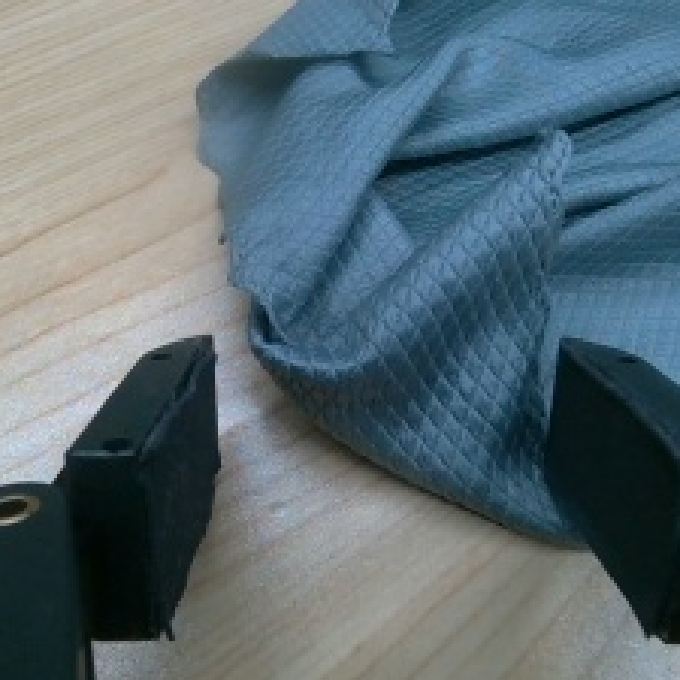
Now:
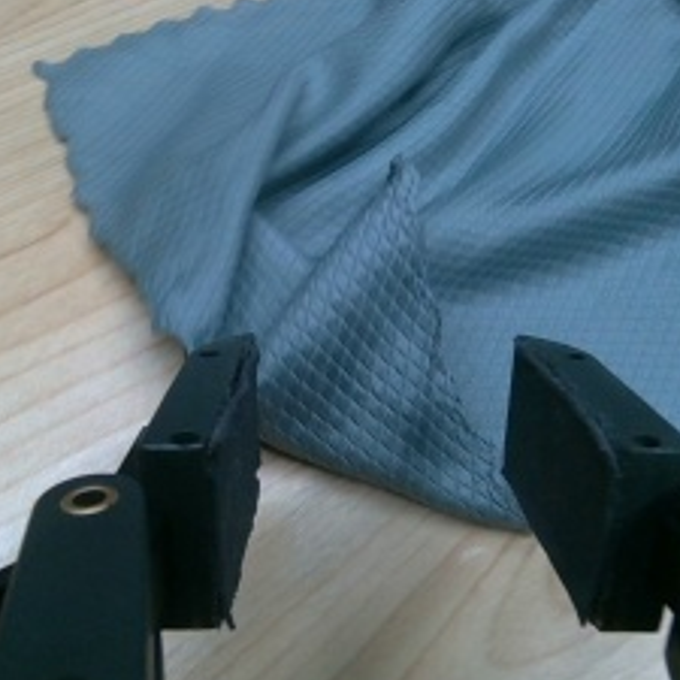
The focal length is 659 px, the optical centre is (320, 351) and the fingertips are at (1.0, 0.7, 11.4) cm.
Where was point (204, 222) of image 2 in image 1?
[312, 188]
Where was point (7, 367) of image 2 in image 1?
[105, 326]
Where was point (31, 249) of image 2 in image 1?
[128, 199]
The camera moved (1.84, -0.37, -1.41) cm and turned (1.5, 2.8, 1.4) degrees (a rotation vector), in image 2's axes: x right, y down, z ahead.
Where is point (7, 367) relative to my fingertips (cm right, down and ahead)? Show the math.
In image 1: (105, 326)
Lens distortion: small
With the camera's turn undone = (105, 326) rotated by (-1.5, -2.8, -1.4) degrees = (69, 349)
Parallax in x = 69 - 7 = 62 px
Pixels from centre = 69 - 320 = -251 px
Depth = (focal length * move right - pixels from centre * move ahead) / parallax = (659 * 1.84 - (-251) * (-1.41)) / 62 = (1212.56 - 353.91) / 62 = 858.65 / 62 = 13.8 cm
Right of the camera = (x - centre x) * depth / focal length = (7 - 320) * 13.8 / 659 = -6.6 cm
Down from the camera = (y - centre y) * depth / focal length = (367 - 351) * 13.8 / 659 = 0.3 cm
From the fingertips = (right, down, depth) - fingertips = (-6.6, 0.3, 13.8) - (1.0, 0.7, 11.4) = (-7.6, -0.4, 2.4) cm
Between the fingers? no
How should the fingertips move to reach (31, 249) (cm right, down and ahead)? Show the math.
In image 1: (128, 199)
Lens distortion: small
With the camera's turn undone = (128, 199) rotated by (-1.5, -2.8, -1.4) degrees = (90, 220)
Parallax in x = 90 - 31 = 59 px
Pixels from centre = 90 - 320 = -230 px
Depth = (focal length * move right - pixels from centre * move ahead) / parallax = (659 * 1.84 - (-230) * (-1.41)) / 59 = (1212.56 - 324.3) / 59 = 888.26 / 59 = 15.1 cm
Right of the camera = (x - centre x) * depth / focal length = (31 - 320) * 15.1 / 659 = -6.6 cm
Down from the camera = (y - centre y) * depth / focal length = (249 - 351) * 15.1 / 659 = -2.3 cm
From the fingertips = (right, down, depth) - fingertips = (-6.6, -2.3, 15.1) - (1.0, 0.7, 11.4) = (-7.6, -3.0, 3.7) cm
Between the fingers? no
